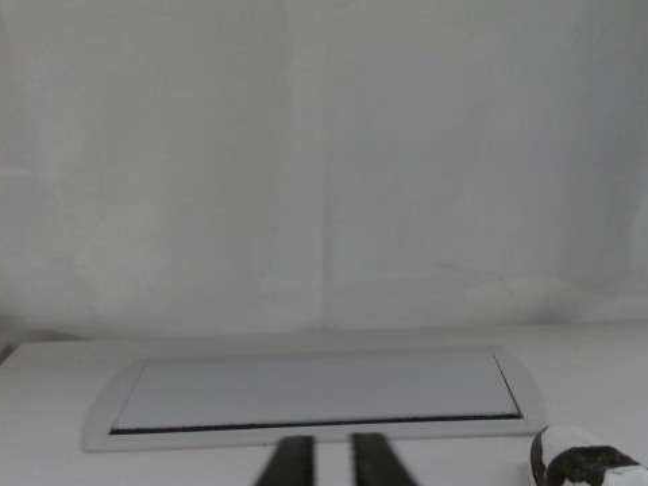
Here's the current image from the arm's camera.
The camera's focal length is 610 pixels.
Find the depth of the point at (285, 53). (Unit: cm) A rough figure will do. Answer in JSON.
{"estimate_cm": 46}
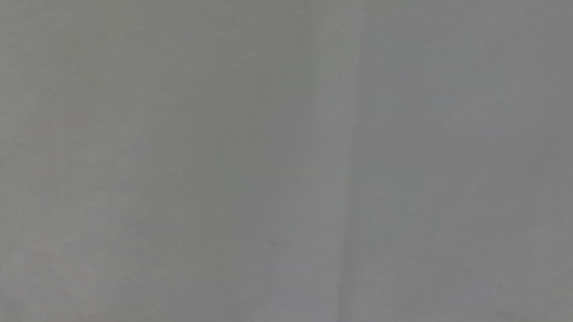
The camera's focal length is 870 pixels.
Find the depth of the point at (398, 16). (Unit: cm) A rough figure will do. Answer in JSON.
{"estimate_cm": 49}
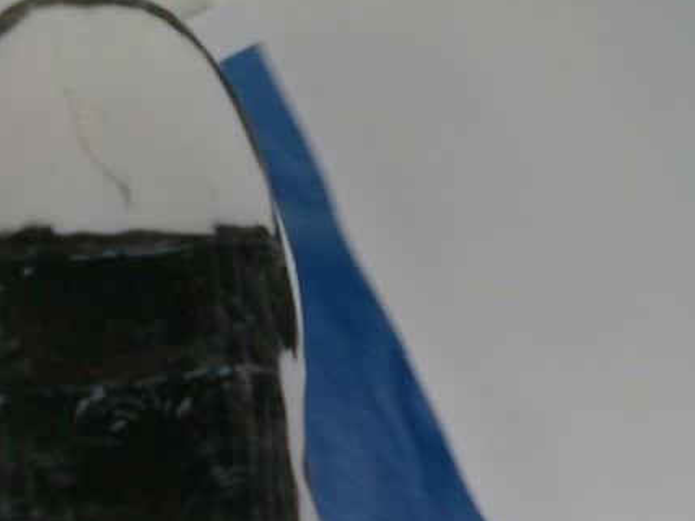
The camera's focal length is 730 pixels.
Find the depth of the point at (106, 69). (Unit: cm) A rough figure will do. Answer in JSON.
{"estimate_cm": 11}
